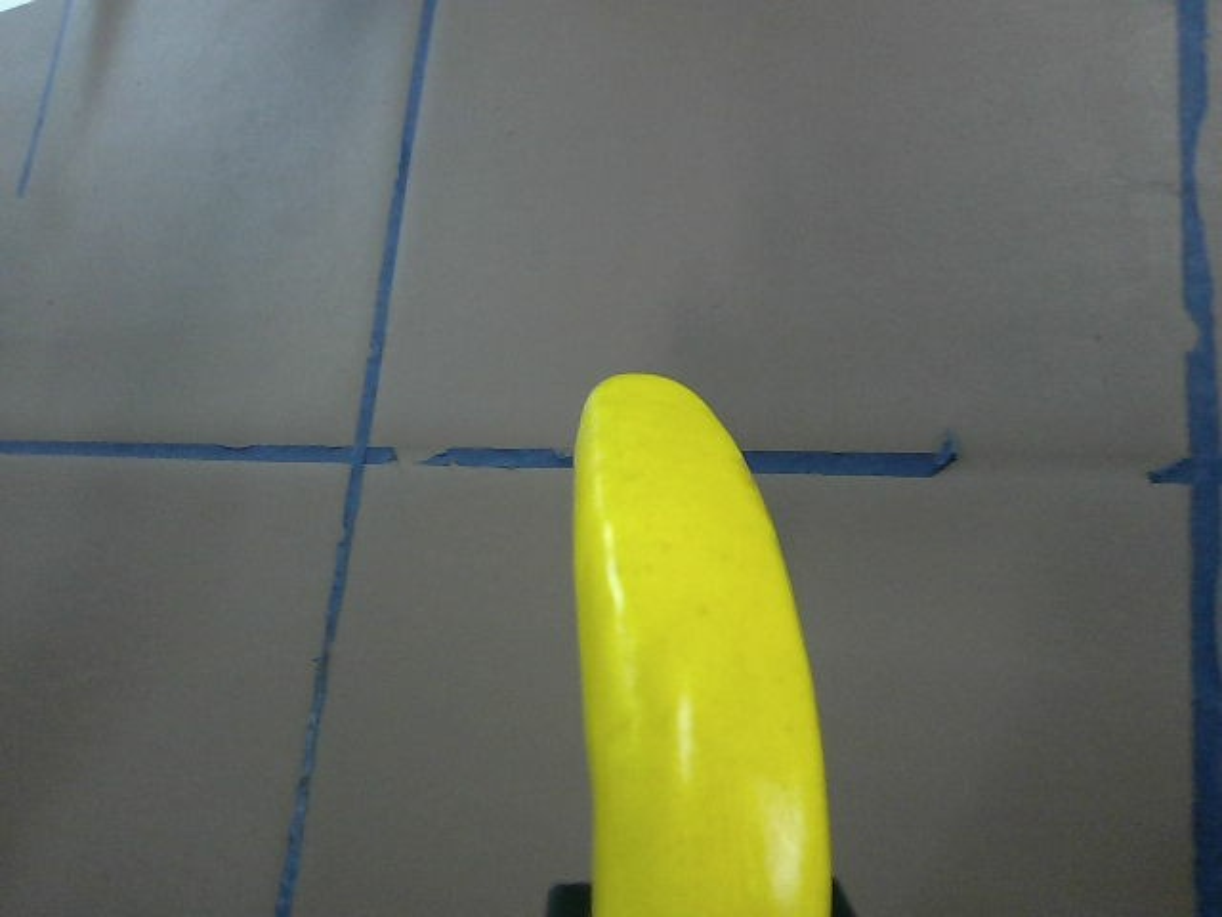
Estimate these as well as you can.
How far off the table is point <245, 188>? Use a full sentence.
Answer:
Relative to the table, the height of point <245, 188> is 0.0 cm.
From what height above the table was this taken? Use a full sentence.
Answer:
The camera is 37.2 cm above the table.
